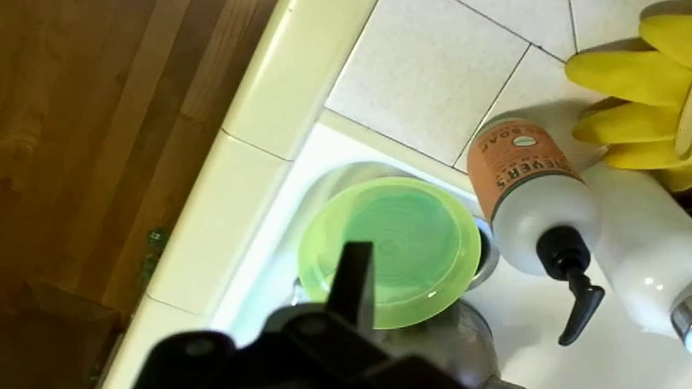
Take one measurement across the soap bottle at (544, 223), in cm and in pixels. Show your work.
True size ≈ 6.3 cm
Edge pixels: (500, 252), (590, 193)
Apparent size = sqrt((590 - 500)^2 + (252 - 193)^2) = 108 px
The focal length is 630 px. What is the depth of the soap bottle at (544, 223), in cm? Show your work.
Depth = focal length * true size / apparent size = 630 * 6.3 / 108 = 36.8 cm
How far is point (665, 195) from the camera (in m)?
0.43
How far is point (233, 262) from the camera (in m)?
0.48
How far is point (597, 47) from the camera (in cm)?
44.2
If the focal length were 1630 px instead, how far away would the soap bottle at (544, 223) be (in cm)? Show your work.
Depth = focal length * true size / apparent size = 1630 * 6.3 / 108 = 95.1 cm
